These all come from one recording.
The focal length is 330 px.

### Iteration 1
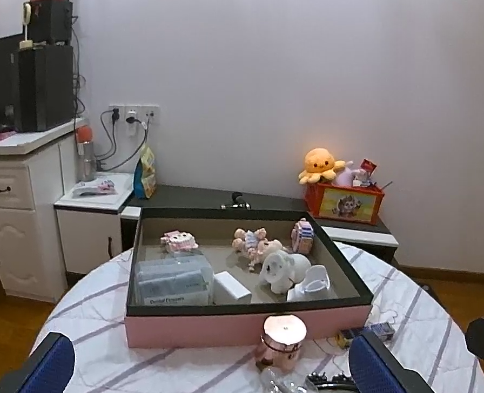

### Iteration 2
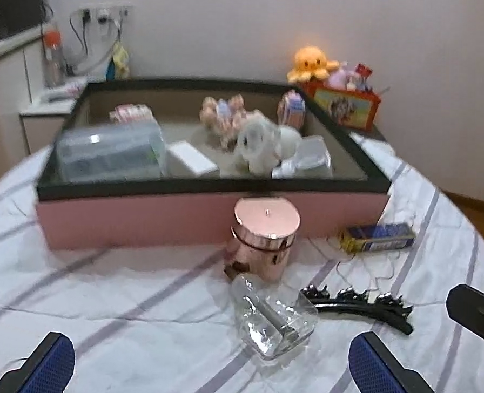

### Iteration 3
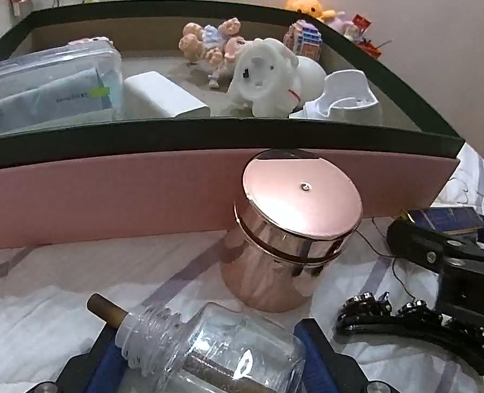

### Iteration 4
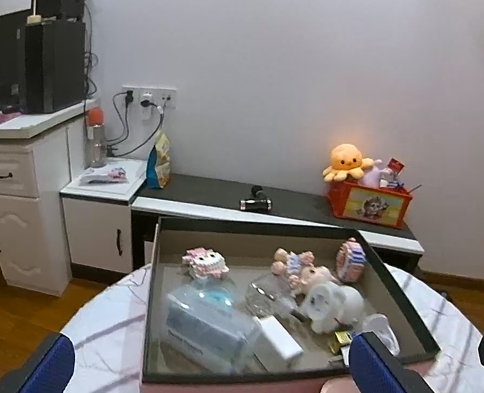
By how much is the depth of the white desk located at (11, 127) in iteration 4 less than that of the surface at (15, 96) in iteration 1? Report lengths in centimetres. 18.1 centimeters.
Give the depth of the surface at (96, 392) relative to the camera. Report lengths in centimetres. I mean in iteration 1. 24.7 centimeters.
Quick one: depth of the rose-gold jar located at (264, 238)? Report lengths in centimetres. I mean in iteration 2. 20.2 centimeters.
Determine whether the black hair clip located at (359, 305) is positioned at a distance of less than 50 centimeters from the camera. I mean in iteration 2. Yes.
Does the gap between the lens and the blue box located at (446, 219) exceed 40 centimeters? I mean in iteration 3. No.
